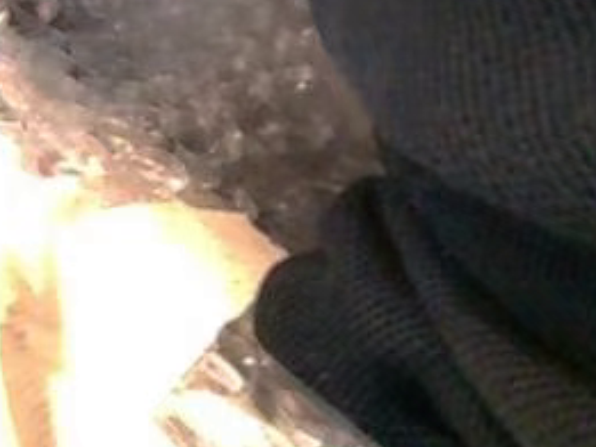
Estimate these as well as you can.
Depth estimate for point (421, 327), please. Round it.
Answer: Roughly 4 in.
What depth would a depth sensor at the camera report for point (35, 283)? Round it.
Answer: Roughly 5 in.
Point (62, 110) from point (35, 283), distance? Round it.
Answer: Roughly 1 in.
